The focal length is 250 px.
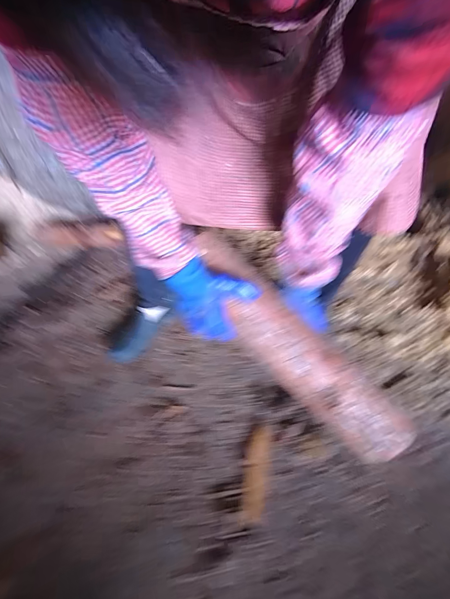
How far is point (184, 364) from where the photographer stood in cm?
62.8

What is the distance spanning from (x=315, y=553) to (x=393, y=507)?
158mm

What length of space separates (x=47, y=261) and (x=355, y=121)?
1.094m

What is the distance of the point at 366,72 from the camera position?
0.195 meters

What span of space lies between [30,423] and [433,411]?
875 mm

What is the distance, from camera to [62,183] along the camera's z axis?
1076 mm

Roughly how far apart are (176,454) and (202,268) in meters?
0.370

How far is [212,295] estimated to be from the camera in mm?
400

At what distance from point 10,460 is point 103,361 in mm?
239

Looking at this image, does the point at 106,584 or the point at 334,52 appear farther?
the point at 106,584

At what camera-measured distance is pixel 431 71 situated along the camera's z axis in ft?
0.594

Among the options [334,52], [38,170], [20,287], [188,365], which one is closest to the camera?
[334,52]

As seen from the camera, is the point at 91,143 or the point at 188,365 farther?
the point at 188,365

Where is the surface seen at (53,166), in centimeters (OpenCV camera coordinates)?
(-71.0, -55.0, 102.9)

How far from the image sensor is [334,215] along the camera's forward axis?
320mm

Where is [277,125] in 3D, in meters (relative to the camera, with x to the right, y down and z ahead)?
(0.089, -0.299, 0.427)

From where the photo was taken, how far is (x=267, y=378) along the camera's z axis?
60.0 cm

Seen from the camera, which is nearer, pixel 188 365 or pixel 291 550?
pixel 291 550

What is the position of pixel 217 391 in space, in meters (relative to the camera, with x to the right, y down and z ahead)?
(-0.017, 0.213, 0.576)

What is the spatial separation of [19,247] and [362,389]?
1.263m

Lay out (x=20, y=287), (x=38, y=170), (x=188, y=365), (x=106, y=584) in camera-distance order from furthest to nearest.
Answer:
(x=38, y=170), (x=20, y=287), (x=188, y=365), (x=106, y=584)

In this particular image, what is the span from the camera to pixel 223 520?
41.7 centimetres

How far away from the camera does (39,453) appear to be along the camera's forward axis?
479mm
